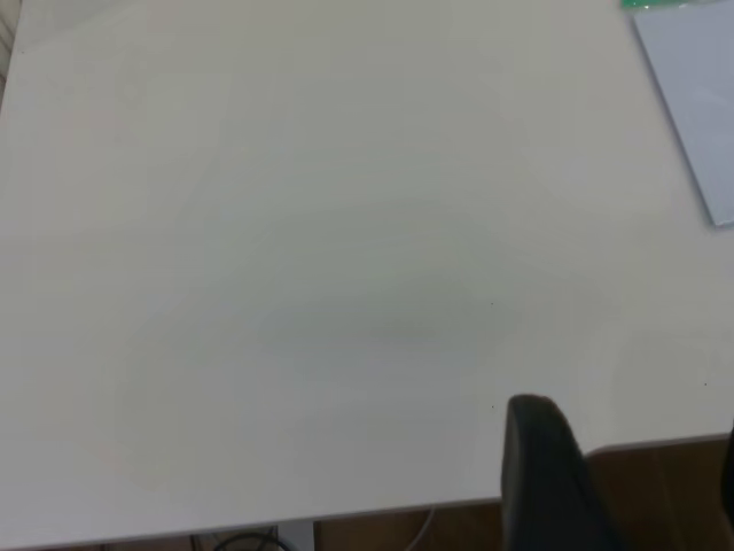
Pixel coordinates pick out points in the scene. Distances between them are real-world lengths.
Q1. How far is point <223, 304> to point <255, 281>?
A1. 1.1 in.

Q2. How far is point <204, 428> to point <325, 234>?
1. 6.6 in 2. 3.9 in
A2. 1

Q3. How far is point <429, 328> to point <695, 242>?
1. 3.7 in 2. 8.0 in
A3. 2

Q4. What is the distance between the camera and point <429, 328>?
1. 13.4 in 2. 19.7 in
A4. 2

Q5. What is the distance between the camera and point <204, 428>?
1. 13.1 in 2. 9.1 in 3. 19.0 in
A5. 3

Q6. camera to point <695, 242> distance pls
1. 41.8 in 2. 20.2 in 3. 9.8 in
A6. 2

Q7. Guess how far point <223, 304> is from the lens.
1. 48.4 in 2. 20.5 in 3. 31.5 in
A7. 2

Q8. Check whether the distance from the camera to point <325, 234> exceeds 30 in.
1. No 2. Yes
A8. 1

